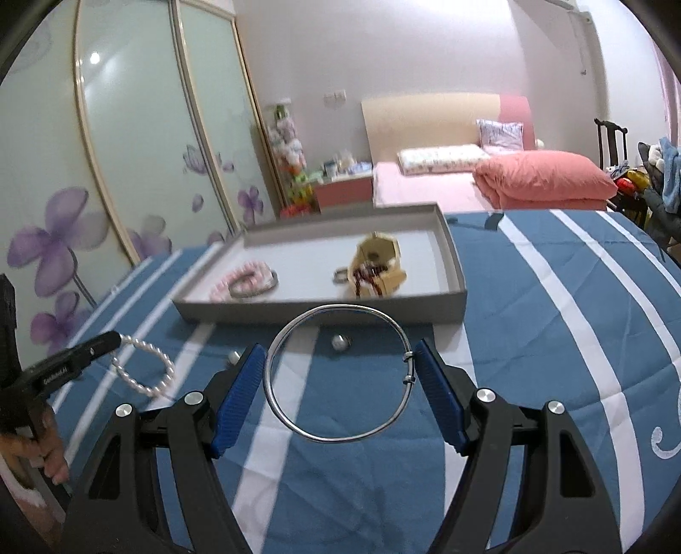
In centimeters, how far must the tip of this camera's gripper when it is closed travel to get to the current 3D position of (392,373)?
7.7

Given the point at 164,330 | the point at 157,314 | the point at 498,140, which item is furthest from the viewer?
the point at 498,140

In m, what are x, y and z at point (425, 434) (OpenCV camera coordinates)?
(0.054, 0.100, 0.139)

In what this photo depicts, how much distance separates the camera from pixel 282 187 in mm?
2294

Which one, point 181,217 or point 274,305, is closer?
point 274,305

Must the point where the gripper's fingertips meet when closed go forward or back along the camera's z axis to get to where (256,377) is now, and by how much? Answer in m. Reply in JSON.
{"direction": "back", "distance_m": 0.030}

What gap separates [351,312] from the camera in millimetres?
224

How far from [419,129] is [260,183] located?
1.349 m

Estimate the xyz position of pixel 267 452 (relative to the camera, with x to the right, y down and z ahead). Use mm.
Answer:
(-50, 121, 147)

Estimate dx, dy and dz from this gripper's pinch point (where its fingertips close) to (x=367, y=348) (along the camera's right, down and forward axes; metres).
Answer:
(0.021, 0.023, 0.082)

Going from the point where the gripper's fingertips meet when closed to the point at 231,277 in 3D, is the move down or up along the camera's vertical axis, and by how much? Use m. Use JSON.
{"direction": "up", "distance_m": 0.035}

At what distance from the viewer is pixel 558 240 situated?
268 millimetres

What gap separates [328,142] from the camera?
2.010 metres

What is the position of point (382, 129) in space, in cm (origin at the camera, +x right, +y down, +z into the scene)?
(33.6, -116.4, 183.3)

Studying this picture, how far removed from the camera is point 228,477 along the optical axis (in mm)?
131

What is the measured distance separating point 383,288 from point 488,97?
7.387ft

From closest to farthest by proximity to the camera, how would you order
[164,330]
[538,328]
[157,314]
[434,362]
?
[434,362] → [538,328] → [164,330] → [157,314]

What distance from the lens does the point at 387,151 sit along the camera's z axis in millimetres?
1920

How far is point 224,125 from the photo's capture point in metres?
1.474

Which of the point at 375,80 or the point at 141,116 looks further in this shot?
the point at 375,80

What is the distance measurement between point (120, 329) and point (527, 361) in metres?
0.533

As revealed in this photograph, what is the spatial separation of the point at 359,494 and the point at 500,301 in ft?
0.658

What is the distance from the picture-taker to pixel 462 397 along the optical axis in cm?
7.2

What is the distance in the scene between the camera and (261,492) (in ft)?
0.397

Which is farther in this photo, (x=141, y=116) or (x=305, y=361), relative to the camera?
(x=141, y=116)

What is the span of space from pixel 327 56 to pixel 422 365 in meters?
2.345
